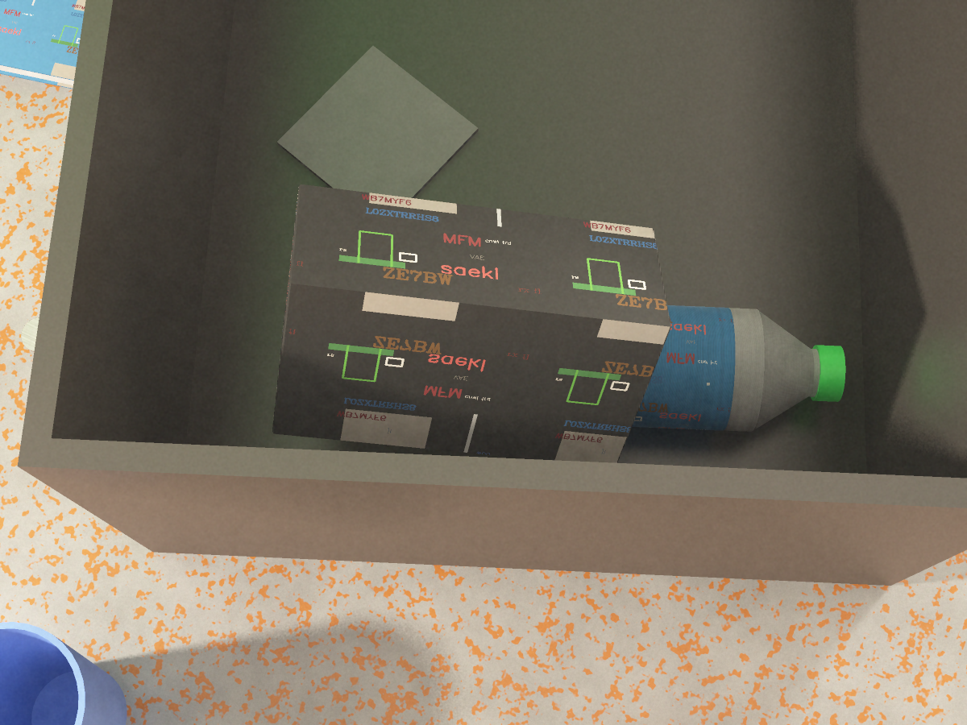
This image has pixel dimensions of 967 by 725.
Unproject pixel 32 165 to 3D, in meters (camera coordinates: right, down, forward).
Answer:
(-0.268, -0.117, 0.814)

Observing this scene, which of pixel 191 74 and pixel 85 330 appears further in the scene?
pixel 191 74

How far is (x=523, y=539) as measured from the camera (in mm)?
648

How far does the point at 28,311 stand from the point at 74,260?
0.807 feet

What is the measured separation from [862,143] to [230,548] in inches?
16.69

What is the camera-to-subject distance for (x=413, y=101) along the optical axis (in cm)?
81.6

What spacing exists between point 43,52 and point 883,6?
1.603ft

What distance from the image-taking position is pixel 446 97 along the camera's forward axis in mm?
821

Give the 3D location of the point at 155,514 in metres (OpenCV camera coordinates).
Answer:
(-0.150, 0.070, 0.629)

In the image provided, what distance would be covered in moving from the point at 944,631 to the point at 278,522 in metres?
0.361

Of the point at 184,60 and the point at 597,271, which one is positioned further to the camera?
the point at 184,60

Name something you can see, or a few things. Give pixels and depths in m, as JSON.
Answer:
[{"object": "tile", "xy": [378, 131], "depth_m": 0.811}]

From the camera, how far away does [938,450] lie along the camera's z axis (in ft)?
2.059

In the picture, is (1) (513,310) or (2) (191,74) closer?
(1) (513,310)

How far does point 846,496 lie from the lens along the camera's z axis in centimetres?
53.0

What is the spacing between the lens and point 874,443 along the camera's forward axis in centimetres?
73.8

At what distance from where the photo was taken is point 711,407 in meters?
0.710

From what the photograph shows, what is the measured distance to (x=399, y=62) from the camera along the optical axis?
2.715 feet
